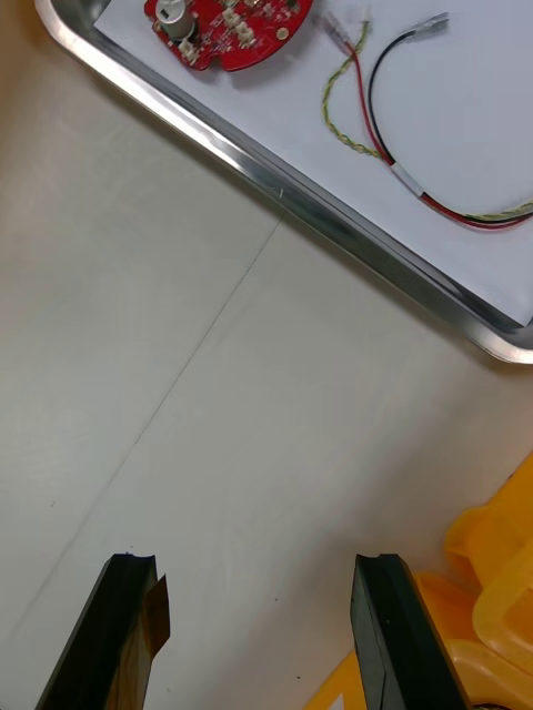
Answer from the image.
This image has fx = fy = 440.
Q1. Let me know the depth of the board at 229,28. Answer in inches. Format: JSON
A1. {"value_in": 8.9}

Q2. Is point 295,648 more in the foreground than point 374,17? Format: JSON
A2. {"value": false}

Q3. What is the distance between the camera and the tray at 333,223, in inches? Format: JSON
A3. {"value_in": 9.8}

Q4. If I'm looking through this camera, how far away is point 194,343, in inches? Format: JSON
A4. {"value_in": 10.8}

